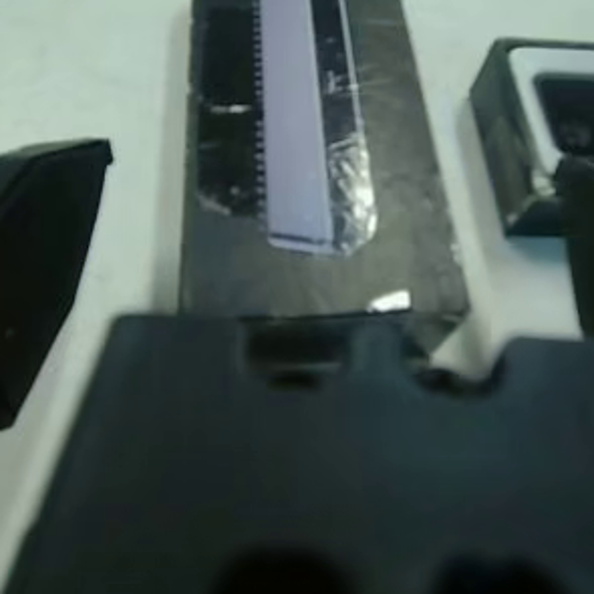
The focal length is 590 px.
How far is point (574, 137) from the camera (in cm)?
14.9
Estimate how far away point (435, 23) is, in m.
0.200
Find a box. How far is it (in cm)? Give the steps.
Pixel: (315, 202)
Opposite edges: (189, 132), (432, 142)
Span in the image = sqrt((432 - 189)**2 + (142 - 132)**2) = 243 px
Real span ~ 5.4 cm
Depth = focal length * real span / span in the image = 590 * 5.4 / 243 = 13.1 cm
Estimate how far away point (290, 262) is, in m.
0.114
